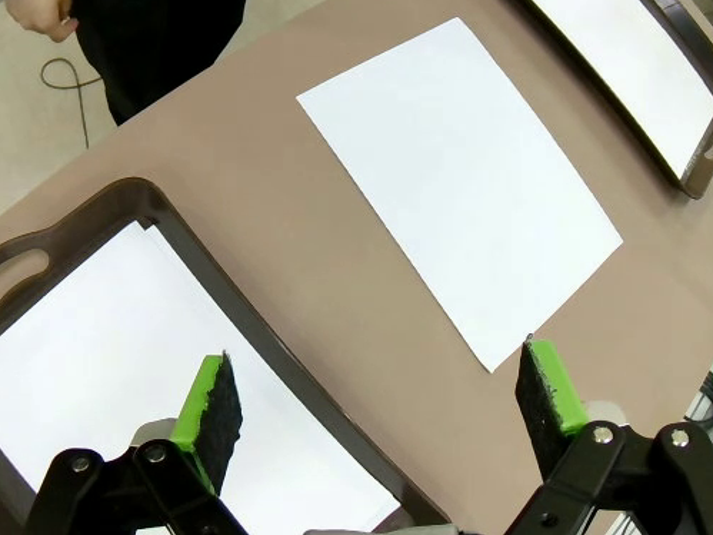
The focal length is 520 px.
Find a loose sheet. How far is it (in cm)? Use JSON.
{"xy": [457, 185], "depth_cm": 46.4}
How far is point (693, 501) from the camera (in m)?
0.065
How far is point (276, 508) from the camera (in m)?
0.341
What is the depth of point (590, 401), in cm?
43.5
